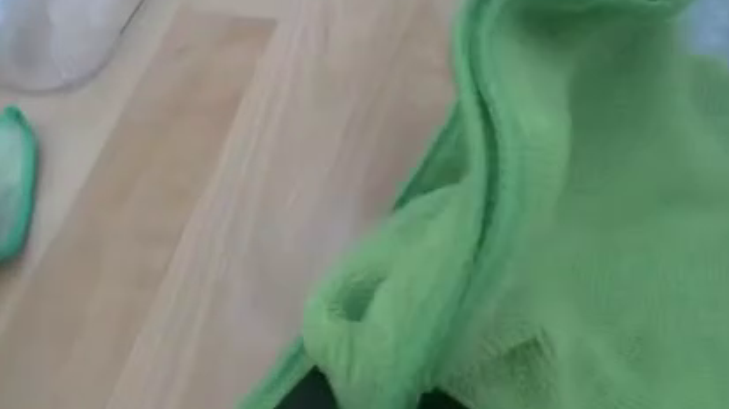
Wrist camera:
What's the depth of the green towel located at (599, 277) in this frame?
~16.3 cm.

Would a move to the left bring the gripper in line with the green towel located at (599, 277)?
Nope.

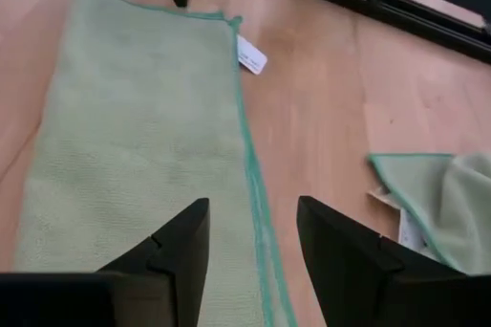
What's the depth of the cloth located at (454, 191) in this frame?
~29.1 cm.

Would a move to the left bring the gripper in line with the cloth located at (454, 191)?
Nope.

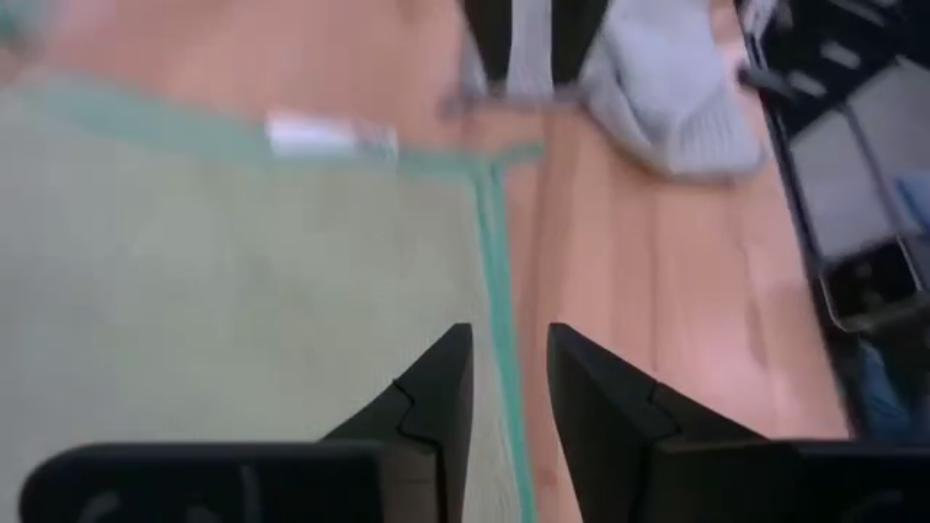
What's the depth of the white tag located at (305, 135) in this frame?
~23.1 cm.

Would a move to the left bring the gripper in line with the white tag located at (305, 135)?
Yep.

